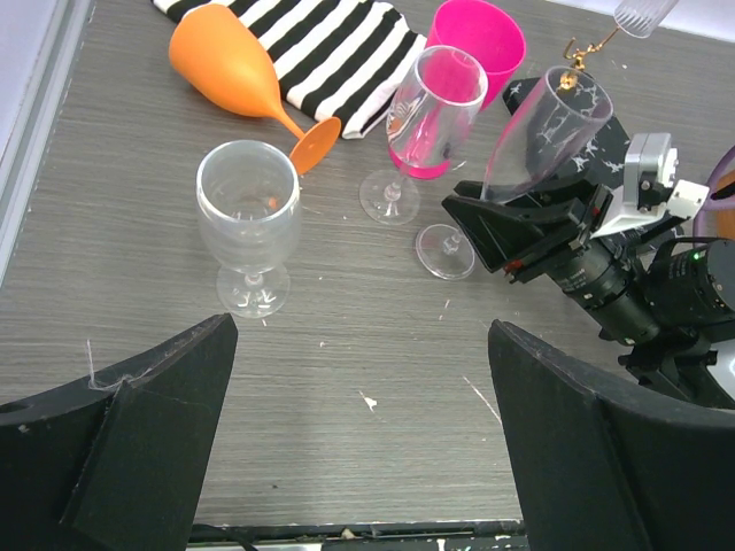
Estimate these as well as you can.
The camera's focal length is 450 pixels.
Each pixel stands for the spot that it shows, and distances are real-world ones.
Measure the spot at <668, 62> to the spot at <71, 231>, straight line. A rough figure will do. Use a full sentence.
Taking depth into account, the spot at <668, 62> and the spot at <71, 231> are 84 cm apart.
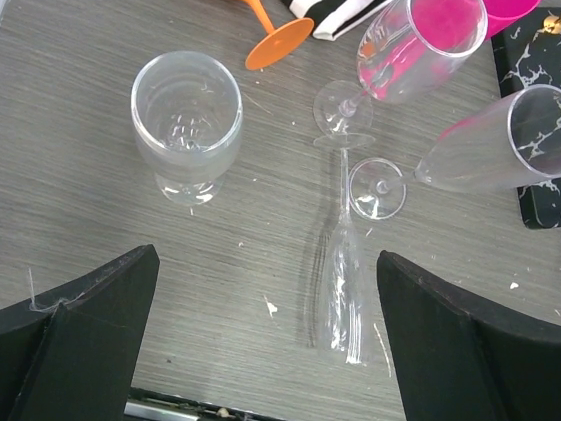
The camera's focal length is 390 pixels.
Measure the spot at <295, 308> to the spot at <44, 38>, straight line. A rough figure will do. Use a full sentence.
Taking depth into account, the spot at <295, 308> and the spot at <44, 38> are 35 cm apart.
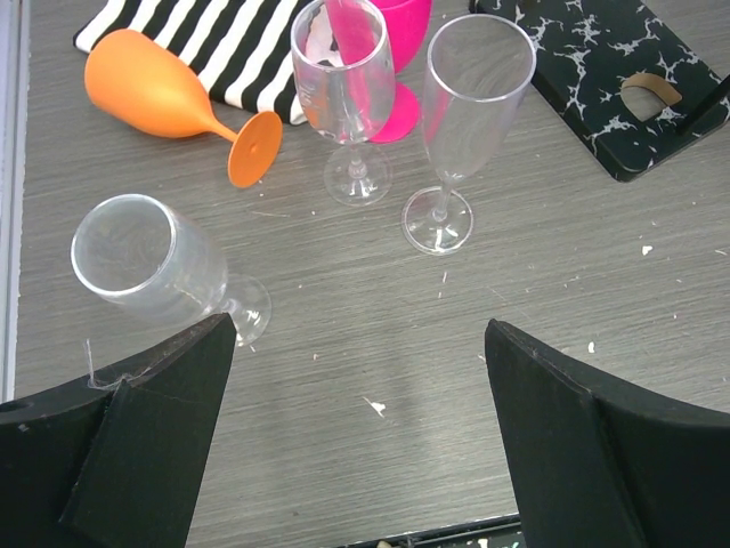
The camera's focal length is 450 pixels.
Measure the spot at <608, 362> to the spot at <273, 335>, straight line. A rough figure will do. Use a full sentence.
Taking depth into account, the spot at <608, 362> and the spot at <273, 335> are 29 cm apart.
